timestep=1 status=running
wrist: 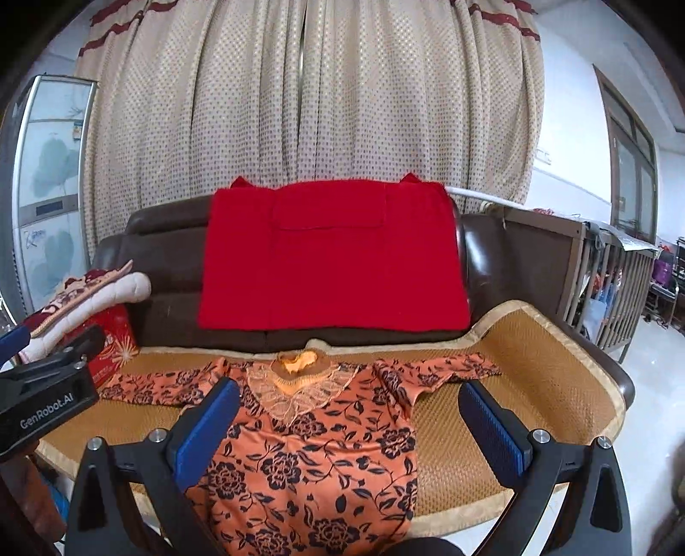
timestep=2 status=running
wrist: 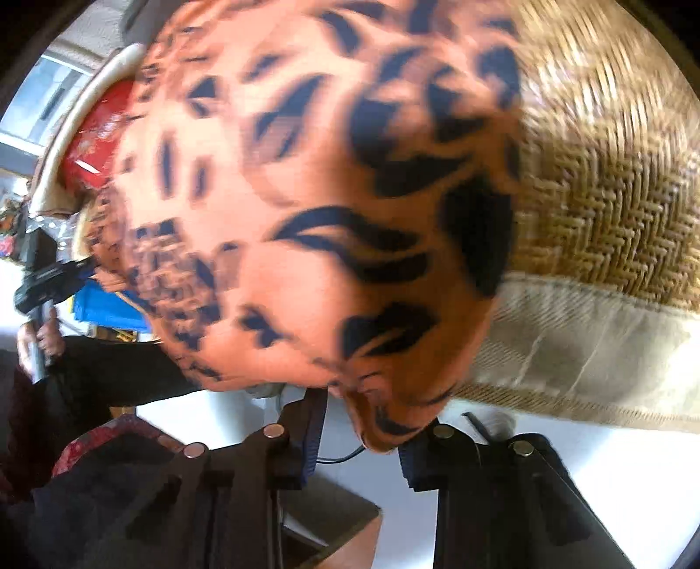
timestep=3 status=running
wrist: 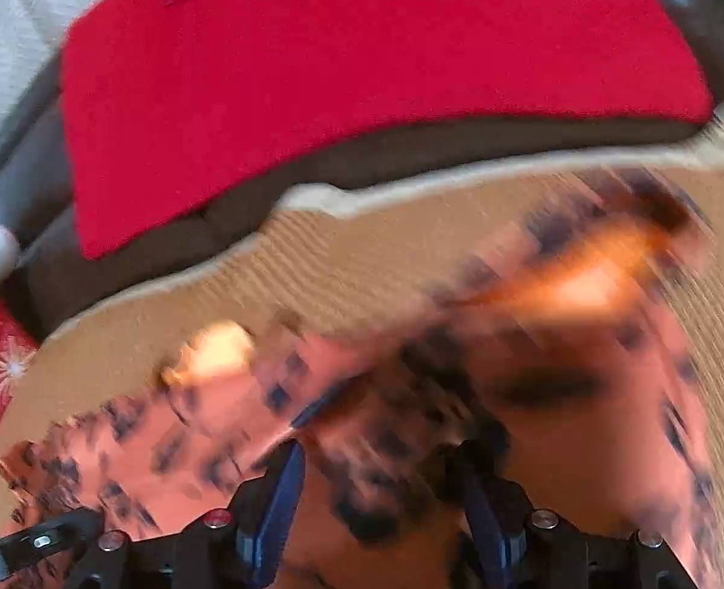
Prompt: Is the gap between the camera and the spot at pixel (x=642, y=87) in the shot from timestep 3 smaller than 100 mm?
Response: Nope

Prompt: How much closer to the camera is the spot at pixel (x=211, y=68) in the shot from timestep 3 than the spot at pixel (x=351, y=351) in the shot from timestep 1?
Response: 471 mm

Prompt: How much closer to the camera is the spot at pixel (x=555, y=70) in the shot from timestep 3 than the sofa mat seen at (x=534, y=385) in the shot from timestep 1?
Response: 263 mm

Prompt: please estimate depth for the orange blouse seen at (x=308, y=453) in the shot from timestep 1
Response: ~419 mm

